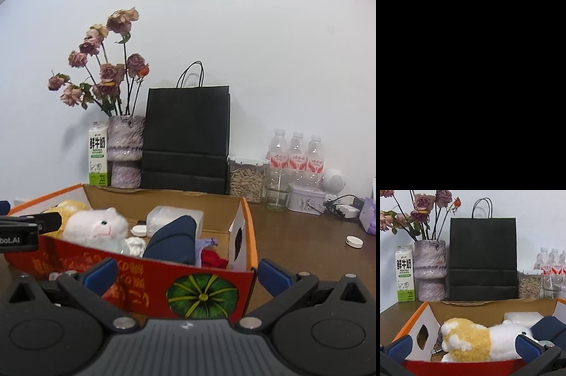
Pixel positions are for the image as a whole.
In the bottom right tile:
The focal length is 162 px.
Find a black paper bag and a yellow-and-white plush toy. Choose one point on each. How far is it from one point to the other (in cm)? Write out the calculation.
Black paper bag: pixel (483, 259), depth ≈ 58.6 cm
Yellow-and-white plush toy: pixel (476, 339), depth ≈ 18.6 cm
Offset in the image plane ≈ 19.4 cm
Depth offset = 58.6 - 18.6 = 40.0 cm
Distance = √(offset in the image plane² + depth offset²) = √(19.4² + 40.0²) = 44.5 cm
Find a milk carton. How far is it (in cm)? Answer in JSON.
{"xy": [405, 274], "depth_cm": 62.0}
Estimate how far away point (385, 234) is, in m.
0.681
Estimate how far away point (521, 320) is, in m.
0.316
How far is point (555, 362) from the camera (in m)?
0.080
